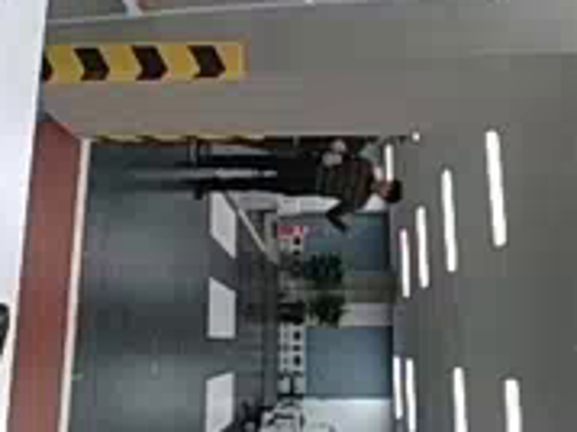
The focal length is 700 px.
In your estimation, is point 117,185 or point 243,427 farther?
point 243,427

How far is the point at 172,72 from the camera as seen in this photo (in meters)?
2.23

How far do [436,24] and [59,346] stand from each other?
1.97m

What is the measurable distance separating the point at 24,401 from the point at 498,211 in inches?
193.58

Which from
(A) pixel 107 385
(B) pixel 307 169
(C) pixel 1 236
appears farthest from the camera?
(B) pixel 307 169

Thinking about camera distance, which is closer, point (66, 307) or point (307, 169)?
point (66, 307)

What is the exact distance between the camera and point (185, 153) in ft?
18.28

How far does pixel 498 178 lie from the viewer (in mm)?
6504

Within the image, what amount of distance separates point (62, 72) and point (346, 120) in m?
1.08

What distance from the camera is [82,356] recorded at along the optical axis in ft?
10.59

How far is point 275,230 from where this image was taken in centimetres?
1275.1

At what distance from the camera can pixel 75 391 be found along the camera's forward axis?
123.74 inches

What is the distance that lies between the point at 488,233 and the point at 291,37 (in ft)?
17.55

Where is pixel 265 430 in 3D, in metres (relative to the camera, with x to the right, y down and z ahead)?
(-0.284, 2.591, 8.819)

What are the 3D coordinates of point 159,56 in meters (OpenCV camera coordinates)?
(-0.416, -0.515, 2.208)

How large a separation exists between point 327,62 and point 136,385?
8.739 feet

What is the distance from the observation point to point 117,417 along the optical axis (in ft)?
12.41

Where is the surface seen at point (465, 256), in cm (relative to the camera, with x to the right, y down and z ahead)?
(203.1, 44.8, 817.6)

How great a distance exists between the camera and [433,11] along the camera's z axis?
2164 mm

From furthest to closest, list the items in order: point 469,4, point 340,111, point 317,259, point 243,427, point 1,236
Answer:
1. point 317,259
2. point 243,427
3. point 340,111
4. point 469,4
5. point 1,236

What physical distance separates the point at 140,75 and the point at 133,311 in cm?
214.5

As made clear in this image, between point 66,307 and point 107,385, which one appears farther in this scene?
point 107,385

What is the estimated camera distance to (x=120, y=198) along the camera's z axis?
3.80 meters
